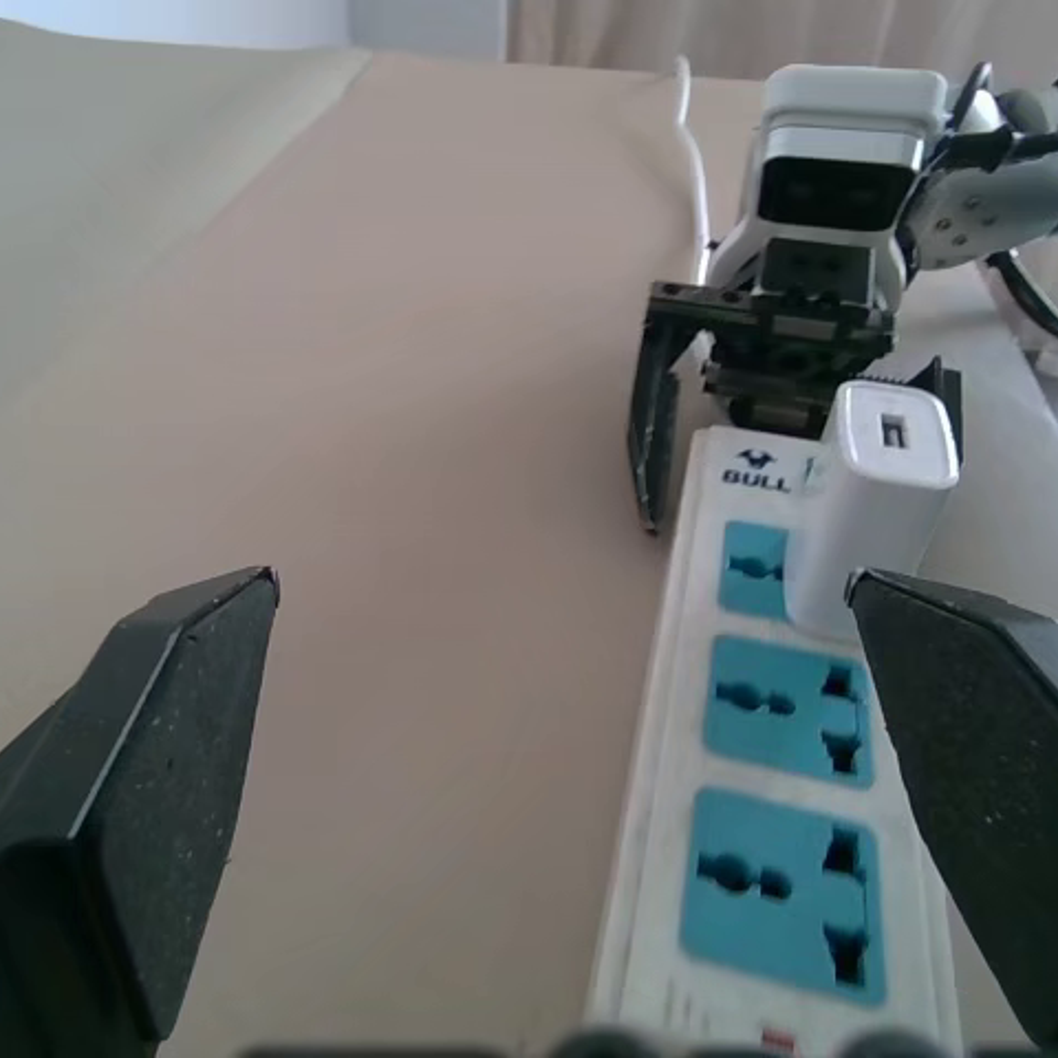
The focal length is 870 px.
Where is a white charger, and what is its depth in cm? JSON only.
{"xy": [882, 474], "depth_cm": 17.3}
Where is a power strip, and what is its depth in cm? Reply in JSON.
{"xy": [710, 957], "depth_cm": 14.9}
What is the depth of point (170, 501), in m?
0.283
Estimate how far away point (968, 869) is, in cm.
7.9
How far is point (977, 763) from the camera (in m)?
0.077
